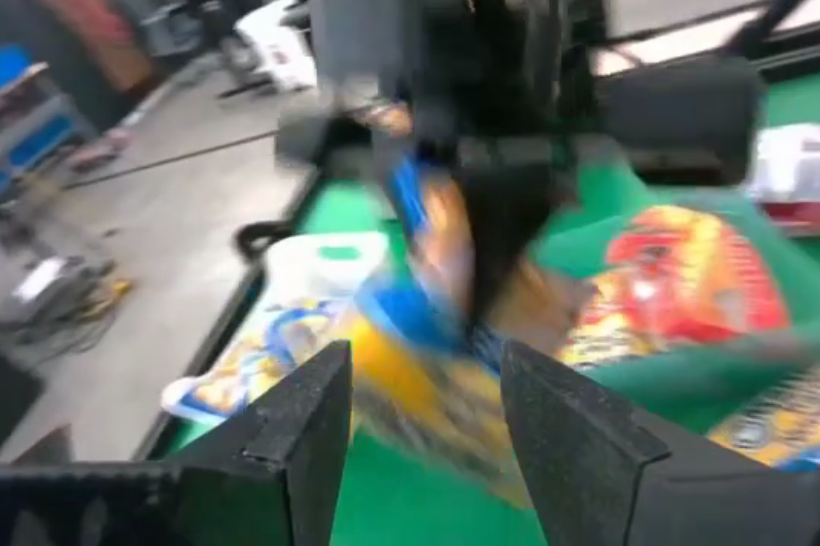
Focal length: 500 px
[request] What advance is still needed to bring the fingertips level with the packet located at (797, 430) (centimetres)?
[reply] 10.9
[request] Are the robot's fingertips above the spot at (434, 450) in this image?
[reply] yes
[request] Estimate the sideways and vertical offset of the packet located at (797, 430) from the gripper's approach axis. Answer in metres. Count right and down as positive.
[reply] 0.198, 0.102
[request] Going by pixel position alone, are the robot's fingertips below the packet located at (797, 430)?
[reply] no
